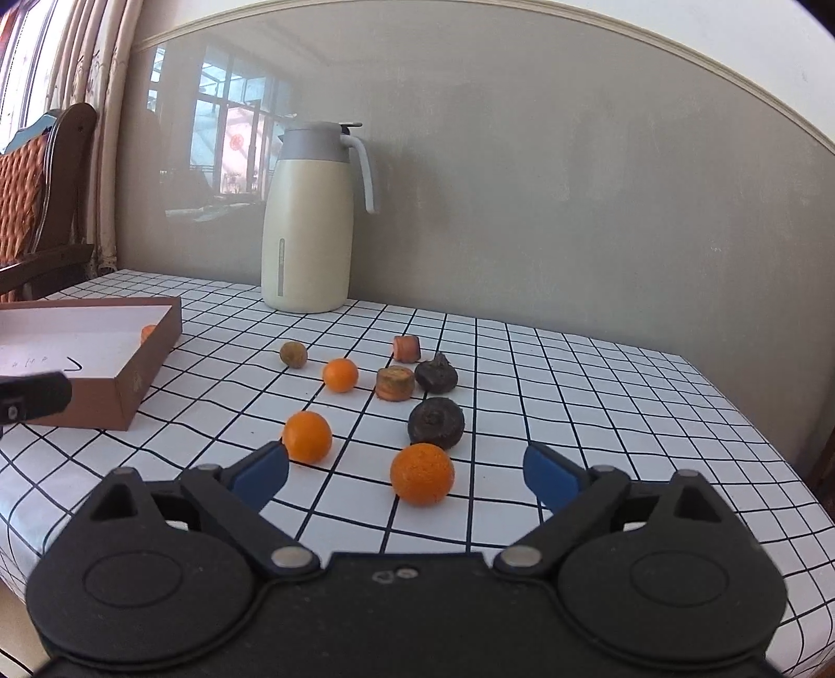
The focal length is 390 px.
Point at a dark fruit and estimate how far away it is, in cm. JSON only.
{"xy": [436, 422], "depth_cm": 28.0}
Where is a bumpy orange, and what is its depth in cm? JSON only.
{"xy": [340, 375], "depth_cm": 34.1}
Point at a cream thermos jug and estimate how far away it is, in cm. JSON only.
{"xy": [308, 220], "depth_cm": 48.6}
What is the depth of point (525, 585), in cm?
5.0
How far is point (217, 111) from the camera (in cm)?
57.0
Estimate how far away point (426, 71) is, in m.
0.502
